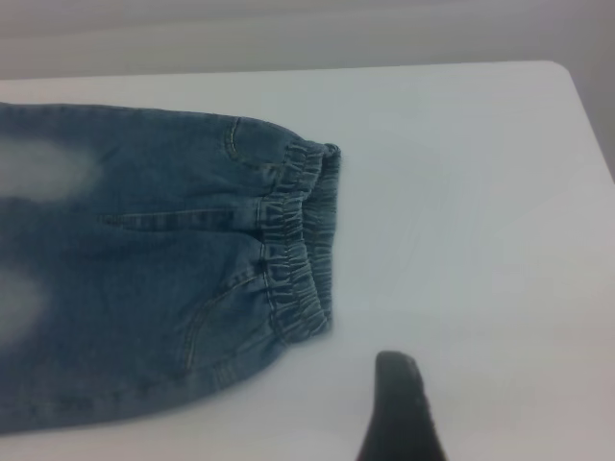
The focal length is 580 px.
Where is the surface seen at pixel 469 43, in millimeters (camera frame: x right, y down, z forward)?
(211, -242, 743)

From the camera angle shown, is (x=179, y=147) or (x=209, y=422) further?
(x=179, y=147)

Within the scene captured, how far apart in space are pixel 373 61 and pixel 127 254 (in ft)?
1.382

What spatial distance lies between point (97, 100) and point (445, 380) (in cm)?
52.0

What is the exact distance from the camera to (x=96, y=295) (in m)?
0.522

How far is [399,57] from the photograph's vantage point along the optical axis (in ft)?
2.508

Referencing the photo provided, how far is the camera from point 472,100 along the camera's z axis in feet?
2.134

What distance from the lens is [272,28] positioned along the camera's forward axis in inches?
29.35

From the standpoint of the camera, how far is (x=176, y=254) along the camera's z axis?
544 mm

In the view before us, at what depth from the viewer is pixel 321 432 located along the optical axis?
43.0 centimetres

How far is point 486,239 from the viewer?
530mm

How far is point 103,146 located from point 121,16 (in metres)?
0.207

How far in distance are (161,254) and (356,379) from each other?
21.6 cm

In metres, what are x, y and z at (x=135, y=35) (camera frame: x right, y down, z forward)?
(-0.217, -0.263, 0.771)

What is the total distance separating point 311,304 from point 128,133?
313 mm

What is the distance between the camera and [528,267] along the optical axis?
50.7cm

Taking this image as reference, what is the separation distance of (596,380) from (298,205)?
0.963 ft

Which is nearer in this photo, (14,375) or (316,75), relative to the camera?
(14,375)

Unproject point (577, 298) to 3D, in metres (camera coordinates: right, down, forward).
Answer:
(0.225, 0.052, 0.484)

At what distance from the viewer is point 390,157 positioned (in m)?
0.606

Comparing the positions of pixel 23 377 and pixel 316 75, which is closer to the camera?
pixel 23 377
